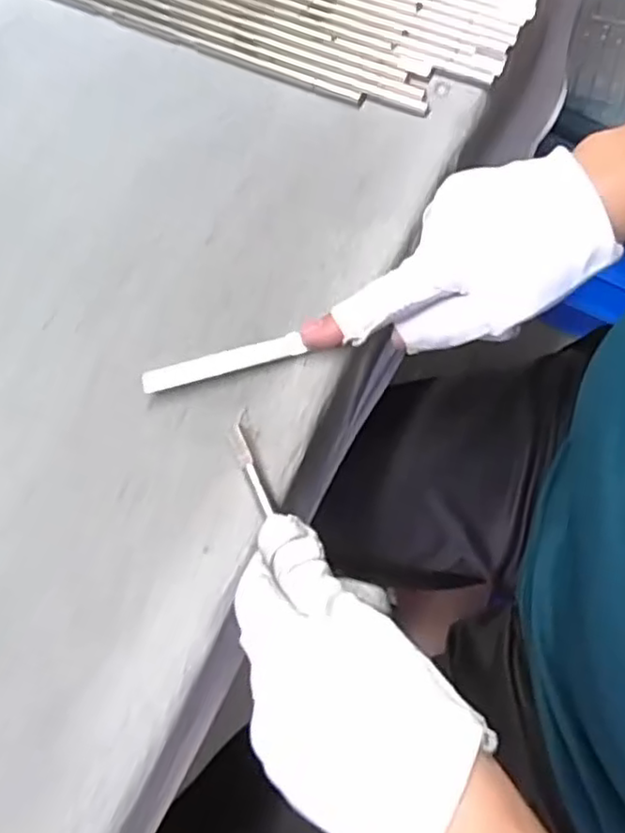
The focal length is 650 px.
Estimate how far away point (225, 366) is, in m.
0.298
